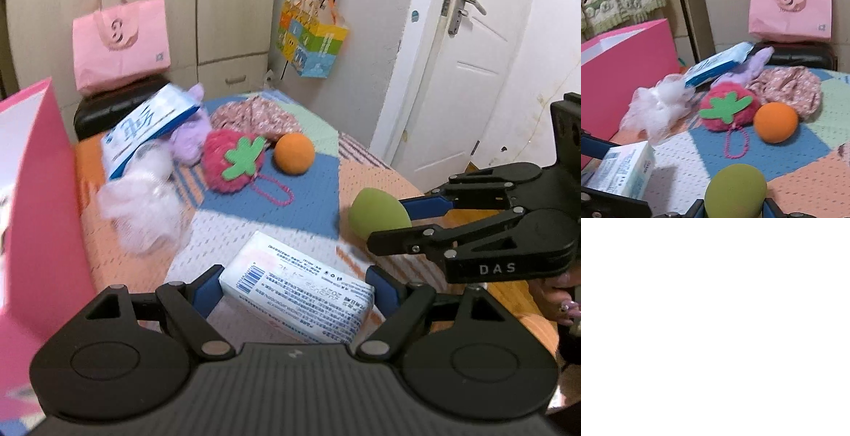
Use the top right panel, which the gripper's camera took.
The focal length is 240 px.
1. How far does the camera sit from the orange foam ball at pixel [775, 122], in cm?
The camera sees the orange foam ball at pixel [775, 122] at a depth of 23.1 centimetres.
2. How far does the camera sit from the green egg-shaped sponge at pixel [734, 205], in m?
The green egg-shaped sponge at pixel [734, 205] sits 0.129 metres from the camera.
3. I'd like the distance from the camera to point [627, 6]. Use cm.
The range from the camera to point [627, 6] is 107.4 centimetres.
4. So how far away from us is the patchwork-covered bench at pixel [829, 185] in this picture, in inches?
The distance between the lens and the patchwork-covered bench at pixel [829, 185] is 7.3 inches.
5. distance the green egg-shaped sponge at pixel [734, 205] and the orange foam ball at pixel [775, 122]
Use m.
A straight line from the green egg-shaped sponge at pixel [734, 205] to the orange foam ball at pixel [775, 122] would be 0.119 metres long.
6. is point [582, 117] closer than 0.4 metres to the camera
yes
